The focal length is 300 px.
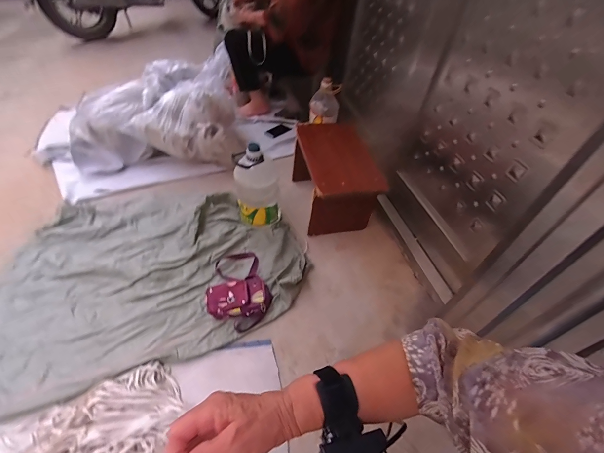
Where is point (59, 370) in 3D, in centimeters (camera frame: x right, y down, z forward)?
(-64.7, 38.4, 79.9)

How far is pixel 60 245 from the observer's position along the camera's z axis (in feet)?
3.491

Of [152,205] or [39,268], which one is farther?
[152,205]

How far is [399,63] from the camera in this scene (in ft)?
4.040

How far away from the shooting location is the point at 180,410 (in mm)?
734

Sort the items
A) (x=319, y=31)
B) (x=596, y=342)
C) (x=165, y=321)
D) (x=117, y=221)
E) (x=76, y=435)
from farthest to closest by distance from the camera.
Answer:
(x=319, y=31)
(x=117, y=221)
(x=165, y=321)
(x=76, y=435)
(x=596, y=342)

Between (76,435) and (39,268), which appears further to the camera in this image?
(39,268)

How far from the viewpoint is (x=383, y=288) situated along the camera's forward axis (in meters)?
1.066

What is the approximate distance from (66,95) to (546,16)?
2514 millimetres

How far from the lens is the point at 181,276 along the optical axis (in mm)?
1018

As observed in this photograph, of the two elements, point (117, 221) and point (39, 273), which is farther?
point (117, 221)

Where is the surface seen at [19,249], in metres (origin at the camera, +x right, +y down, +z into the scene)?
(-0.975, 0.079, 1.033)

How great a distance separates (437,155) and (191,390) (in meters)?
1.061

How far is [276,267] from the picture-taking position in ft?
3.520

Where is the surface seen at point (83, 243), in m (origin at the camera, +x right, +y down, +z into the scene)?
(-0.792, 0.060, 1.084)

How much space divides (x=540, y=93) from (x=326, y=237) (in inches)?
30.46

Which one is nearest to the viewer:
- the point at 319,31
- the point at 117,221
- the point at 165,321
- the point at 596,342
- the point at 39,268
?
the point at 596,342

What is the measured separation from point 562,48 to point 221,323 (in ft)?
3.724

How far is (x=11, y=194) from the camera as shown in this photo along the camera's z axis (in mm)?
1241

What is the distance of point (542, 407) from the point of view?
0.204 meters

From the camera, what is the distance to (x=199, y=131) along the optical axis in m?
1.316

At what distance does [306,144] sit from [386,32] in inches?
24.68

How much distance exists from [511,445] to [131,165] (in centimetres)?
165.0
